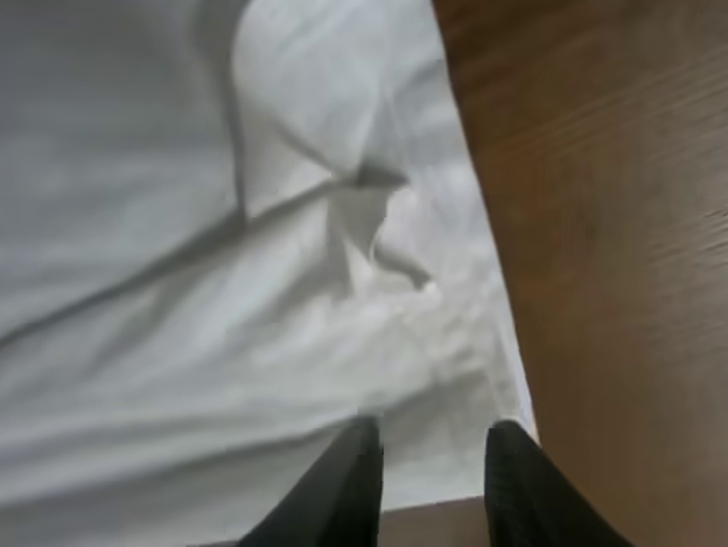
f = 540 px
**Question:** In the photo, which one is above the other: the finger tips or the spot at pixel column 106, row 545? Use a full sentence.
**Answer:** In the photo, the finger tips are above the spot at pixel column 106, row 545.

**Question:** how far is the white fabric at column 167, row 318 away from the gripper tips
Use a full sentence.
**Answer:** The straight-line distance between the gripper tips and the white fabric is 14.7 centimeters.

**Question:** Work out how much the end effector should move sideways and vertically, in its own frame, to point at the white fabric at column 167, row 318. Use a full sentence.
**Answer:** To center the white fabric at column 167, row 318 on the tool axis, the gripper moves 10.1 centimeters to the left and 3.7 centimeters down.

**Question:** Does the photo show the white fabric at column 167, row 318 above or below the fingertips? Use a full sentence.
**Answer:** The white fabric at column 167, row 318 appears above the fingertips in the photo.

